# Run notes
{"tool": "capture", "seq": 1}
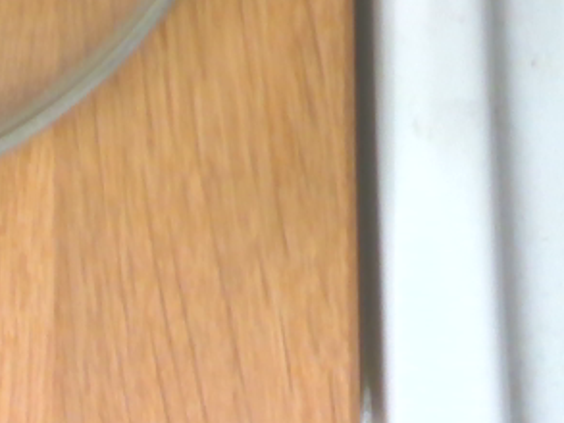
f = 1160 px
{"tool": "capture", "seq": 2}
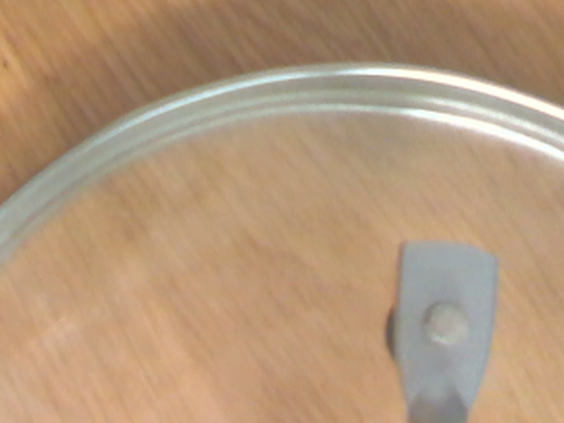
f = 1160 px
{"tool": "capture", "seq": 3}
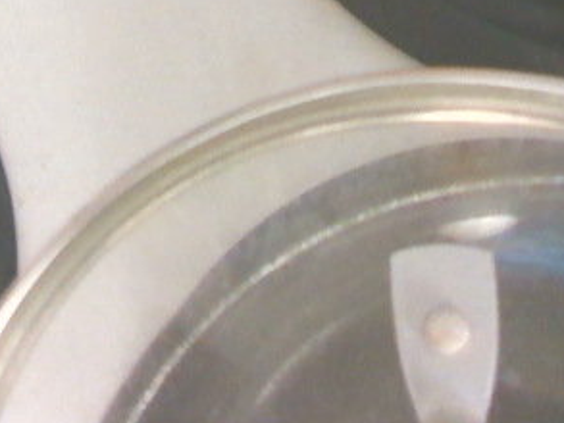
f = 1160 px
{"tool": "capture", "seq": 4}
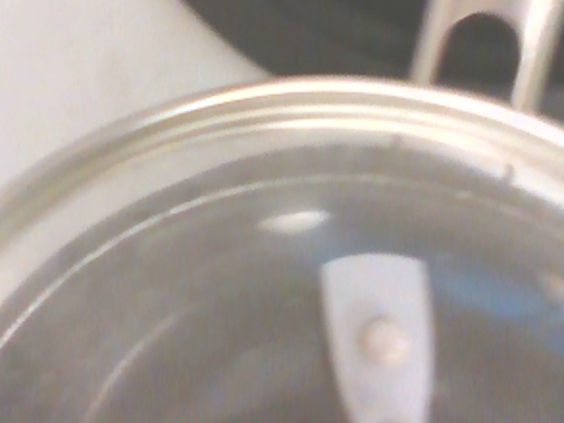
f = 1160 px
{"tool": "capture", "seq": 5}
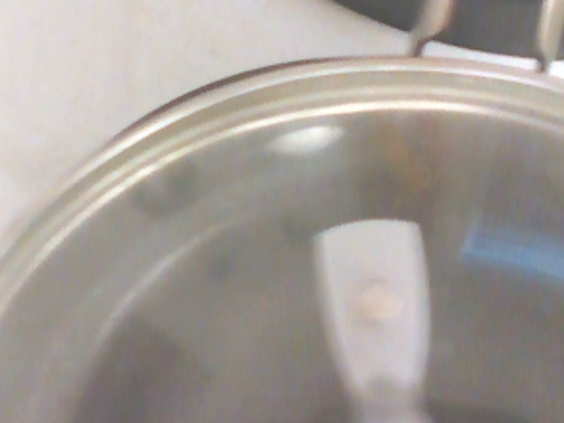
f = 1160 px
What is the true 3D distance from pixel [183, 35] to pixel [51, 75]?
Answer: In the real scene, pixel [183, 35] and pixel [51, 75] are separated by 3.4 cm, point to point.
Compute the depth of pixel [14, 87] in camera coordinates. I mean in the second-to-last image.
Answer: The estimated depth of pixel [14, 87] from the camera is 30.8 cm.
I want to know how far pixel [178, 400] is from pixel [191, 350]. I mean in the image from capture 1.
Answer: Measured in 3D, the distance from pixel [178, 400] to pixel [191, 350] is 0.8 cm.
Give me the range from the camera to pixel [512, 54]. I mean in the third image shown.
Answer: The z-distance from the camera to pixel [512, 54] is 27.8 cm.
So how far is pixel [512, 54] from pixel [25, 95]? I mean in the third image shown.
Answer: Taking depth into account, pixel [512, 54] and pixel [25, 95] are 12.1 cm apart.
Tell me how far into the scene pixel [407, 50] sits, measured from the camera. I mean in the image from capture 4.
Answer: The z-distance from the camera to pixel [407, 50] is 29.8 cm.
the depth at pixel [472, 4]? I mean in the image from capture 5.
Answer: From where the picture was taken, pixel [472, 4] is about 27.8 cm away.
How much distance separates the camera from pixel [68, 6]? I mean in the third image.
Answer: The estimated depth of pixel [68, 6] from the camera is 29.9 cm.
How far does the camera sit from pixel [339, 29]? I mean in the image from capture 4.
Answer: Pixel [339, 29] appears at a camera distance of 30.0 cm.
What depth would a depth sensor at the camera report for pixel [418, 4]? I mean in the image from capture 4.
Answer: From the lens, pixel [418, 4] is about 30.0 cm away.
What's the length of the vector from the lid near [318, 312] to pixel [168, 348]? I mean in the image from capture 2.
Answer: The straight-line distance between the lid near [318, 312] and pixel [168, 348] is 2.5 cm.
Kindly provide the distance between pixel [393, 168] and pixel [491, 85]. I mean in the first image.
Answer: The Euclidean distance from pixel [393, 168] to pixel [491, 85] measures 2.2 cm.
